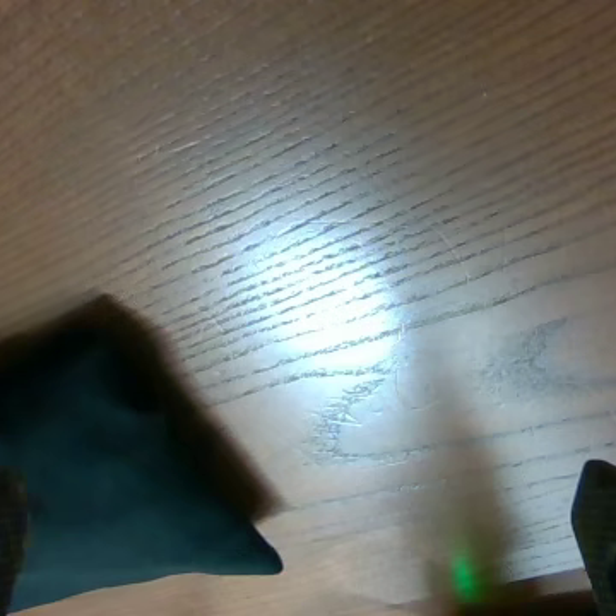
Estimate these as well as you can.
<question>What distance along the pointing axis separates the jaws from the dark fabric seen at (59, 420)?</question>
<answer>It's 11.2 centimeters.</answer>
<question>Exercise: find the lateral displacement from the fingertips to the dark fabric.</question>
<answer>About 9.7 centimeters to the left.</answer>
